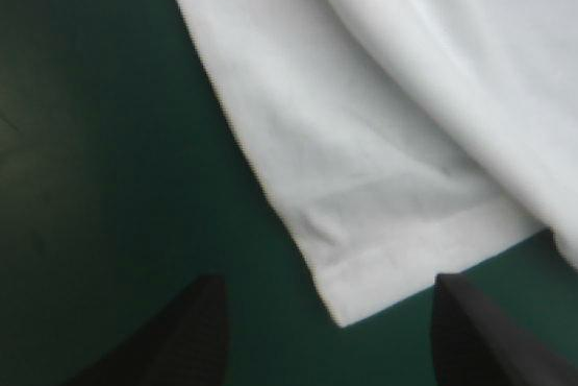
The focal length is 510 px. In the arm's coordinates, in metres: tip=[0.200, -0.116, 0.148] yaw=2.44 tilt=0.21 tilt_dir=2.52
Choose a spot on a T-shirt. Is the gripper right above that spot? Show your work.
T-shirt: at (417, 106)
Going straight down, the gripper lands at: (293, 205)
Error right in the picture ≈ 0.045 m
Error up in the picture ≈ 0.032 m
Picture right, in the arm's axes = (cos(yaw), sin(yaw)) = (cos(2.44), sin(2.44)) = (-0.764, 0.645)
Picture up, in the arm's axes = (-sin(yaw), cos(yaw)) = (-0.645, -0.764)
Move = error right × picture right + error up × picture up = 0.045 × (-0.764, 0.645) + 0.032 × (-0.645, -0.764) = (-0.055, 0.005) m
Target = tip + move = (0.200, -0.116) + (-0.055, 0.005) = (0.145, -0.111) m
Length of the move = √((-0.055)² + 0.005²) = 0.055 m
Lined up (within 0.02 m)? 0.055 ≥ 0.02, so no
